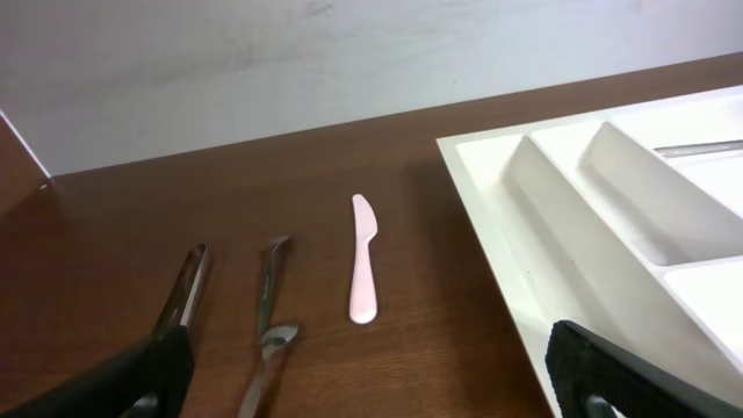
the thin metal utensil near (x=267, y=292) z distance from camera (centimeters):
33.4
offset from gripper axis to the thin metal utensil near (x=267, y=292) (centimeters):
left by 9.4, down by 14.0
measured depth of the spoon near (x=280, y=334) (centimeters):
29.1
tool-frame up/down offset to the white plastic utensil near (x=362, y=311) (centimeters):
down by 13.2
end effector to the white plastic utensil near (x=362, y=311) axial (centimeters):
16.2
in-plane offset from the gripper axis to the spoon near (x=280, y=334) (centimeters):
left by 7.2, down by 14.3
